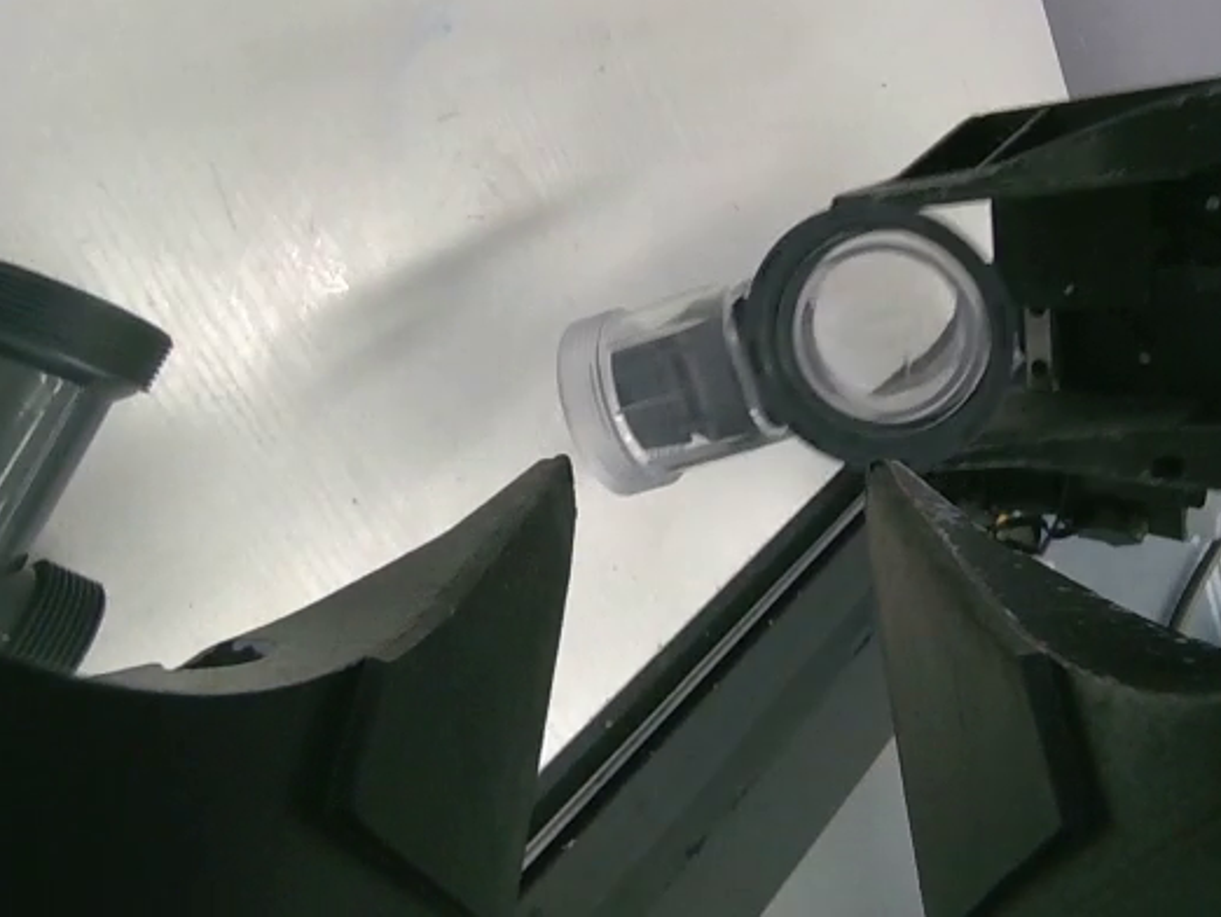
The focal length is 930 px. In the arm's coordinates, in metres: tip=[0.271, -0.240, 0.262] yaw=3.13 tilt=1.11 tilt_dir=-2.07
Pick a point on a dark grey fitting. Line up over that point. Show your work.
Dark grey fitting: at (866, 345)
Where the gripper would land: (237, 434)
Gap right in the picture ≈ 0.094 m
Gap up in the picture ≈ 0.027 m
Picture right, in the arm's axes = (cos(yaw), sin(yaw)) = (cos(3.13), sin(3.13)) = (-1.000, 0.012)
Picture up, in the arm's axes = (-sin(yaw), cos(yaw)) = (-0.012, -1.000)
Move = gap right × picture right + gap up × picture up = 0.094 × (-1.000, 0.012) + 0.027 × (-0.012, -1.000) = (-0.094, -0.026) m
Target = tip + move = (0.271, -0.240) + (-0.094, -0.026) = (0.177, -0.266) m
Length of the move = √((-0.094)² + (-0.026)²) = 0.098 m
Lined up already (within 0.02 m)? 0.098 ≥ 0.02, so no
